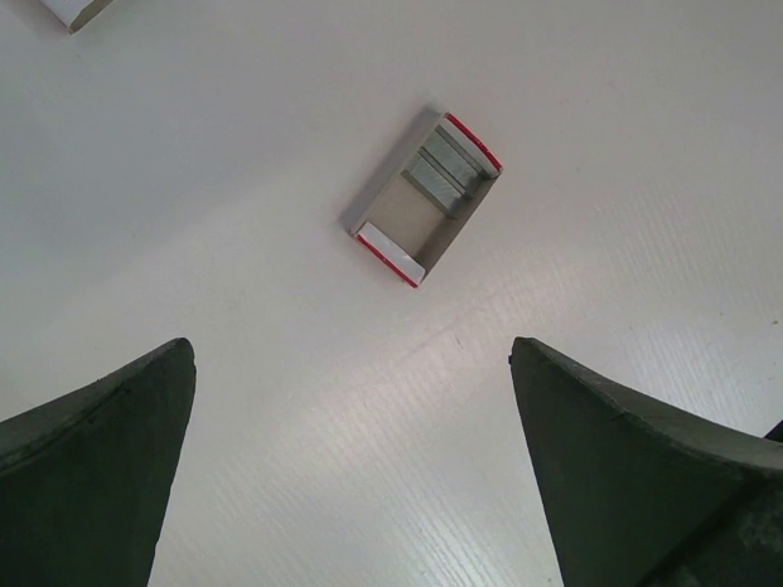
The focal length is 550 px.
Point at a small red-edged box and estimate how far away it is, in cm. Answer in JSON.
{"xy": [409, 222], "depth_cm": 24.3}
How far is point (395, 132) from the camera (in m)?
0.235
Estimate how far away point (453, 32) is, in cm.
23.6
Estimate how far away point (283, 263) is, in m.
0.228
